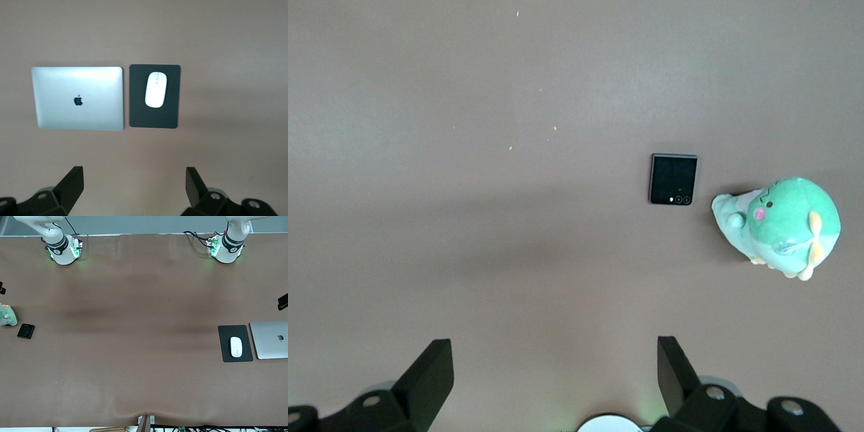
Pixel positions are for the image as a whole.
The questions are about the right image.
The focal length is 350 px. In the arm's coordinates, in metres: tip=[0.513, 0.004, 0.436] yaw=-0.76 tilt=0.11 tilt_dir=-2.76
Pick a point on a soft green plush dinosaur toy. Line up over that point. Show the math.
Soft green plush dinosaur toy: pixel (779, 224)
Where the gripper would land: (581, 196)
Error right in the image ≈ 0.249 m
Error up in the image ≈ -0.011 m
Image right, in the arm's axes = (cos(yaw), sin(yaw)) = (cos(-0.76), sin(-0.76)) = (0.725, -0.689)
Image up, in the arm's axes = (-sin(yaw), cos(yaw)) = (0.689, 0.725)
Move = error right × image right + error up × image up = 0.249 × (0.725, -0.689) + (-0.011) × (0.689, 0.725) = (0.173, -0.180) m
New position = tip + move = (0.513, 0.004) + (0.173, -0.180) = (0.686, -0.176) m
Distance to move = √(0.173² + (-0.180)²) = 0.250 m
Lined up already (within 0.02 m)? 0.250 ≥ 0.02, so no
